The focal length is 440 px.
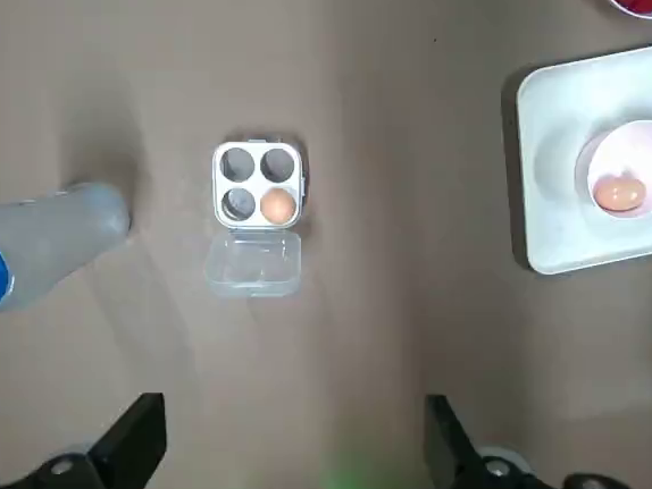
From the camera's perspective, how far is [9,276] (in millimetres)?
331

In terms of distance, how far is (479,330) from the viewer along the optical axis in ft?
2.031

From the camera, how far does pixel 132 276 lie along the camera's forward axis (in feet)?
1.862

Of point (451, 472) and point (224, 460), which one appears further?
point (224, 460)

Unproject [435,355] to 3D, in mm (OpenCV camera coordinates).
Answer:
(155, 159, 623)

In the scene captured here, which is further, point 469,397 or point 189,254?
point 469,397

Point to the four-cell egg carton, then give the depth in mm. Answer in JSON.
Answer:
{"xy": [257, 186], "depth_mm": 527}

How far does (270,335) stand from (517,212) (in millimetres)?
368

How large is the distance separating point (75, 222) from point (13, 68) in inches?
8.86

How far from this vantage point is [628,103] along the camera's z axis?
0.560 metres

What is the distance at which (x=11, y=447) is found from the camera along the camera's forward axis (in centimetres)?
60.8

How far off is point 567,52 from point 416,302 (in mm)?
362

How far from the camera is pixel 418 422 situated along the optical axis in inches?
25.34

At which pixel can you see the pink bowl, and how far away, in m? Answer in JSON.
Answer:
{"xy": [651, 149], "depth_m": 0.555}

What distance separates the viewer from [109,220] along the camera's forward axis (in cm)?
49.9

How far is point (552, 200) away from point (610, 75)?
0.163m

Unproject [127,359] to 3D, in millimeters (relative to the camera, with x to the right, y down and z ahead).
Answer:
(-271, 157, 593)

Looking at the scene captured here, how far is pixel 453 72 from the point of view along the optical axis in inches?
21.22

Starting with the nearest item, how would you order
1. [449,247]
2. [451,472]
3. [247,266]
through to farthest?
[451,472] < [247,266] < [449,247]
